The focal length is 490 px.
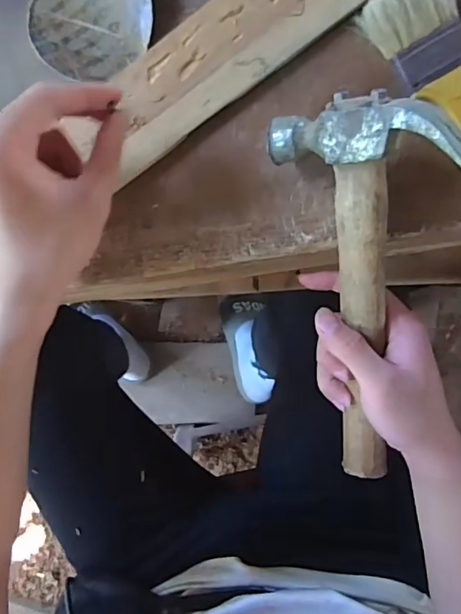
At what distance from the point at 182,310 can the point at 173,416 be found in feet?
0.770

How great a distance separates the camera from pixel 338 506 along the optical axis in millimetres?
554

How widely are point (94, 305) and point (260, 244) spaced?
80.5cm

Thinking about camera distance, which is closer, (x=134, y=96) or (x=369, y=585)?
(x=134, y=96)

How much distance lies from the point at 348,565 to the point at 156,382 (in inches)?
24.79

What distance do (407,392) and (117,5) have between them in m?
0.331

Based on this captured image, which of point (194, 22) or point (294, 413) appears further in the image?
point (294, 413)

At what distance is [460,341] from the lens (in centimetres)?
104.3

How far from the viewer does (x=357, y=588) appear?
1.543 feet

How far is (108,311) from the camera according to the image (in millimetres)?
1119

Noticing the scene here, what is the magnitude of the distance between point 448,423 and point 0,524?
1.113 ft

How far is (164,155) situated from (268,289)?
0.153m

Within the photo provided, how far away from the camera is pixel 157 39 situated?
0.352 metres

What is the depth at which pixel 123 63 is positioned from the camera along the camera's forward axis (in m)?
0.356

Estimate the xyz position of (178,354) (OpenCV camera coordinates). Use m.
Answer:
(-0.116, 0.107, 1.071)

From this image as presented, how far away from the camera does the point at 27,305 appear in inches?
11.48

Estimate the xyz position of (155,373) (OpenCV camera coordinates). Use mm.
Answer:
(-167, 148, 1066)

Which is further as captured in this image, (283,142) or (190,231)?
(190,231)

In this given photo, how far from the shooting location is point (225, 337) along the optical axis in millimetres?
1048

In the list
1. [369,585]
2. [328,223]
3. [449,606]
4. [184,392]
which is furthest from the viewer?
[184,392]

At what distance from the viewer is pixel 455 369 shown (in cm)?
104.4

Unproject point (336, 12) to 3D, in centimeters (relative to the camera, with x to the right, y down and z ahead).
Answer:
(6.8, -19.0, 33.9)

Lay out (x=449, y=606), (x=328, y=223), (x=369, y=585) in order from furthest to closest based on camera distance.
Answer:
(x=369, y=585) → (x=449, y=606) → (x=328, y=223)
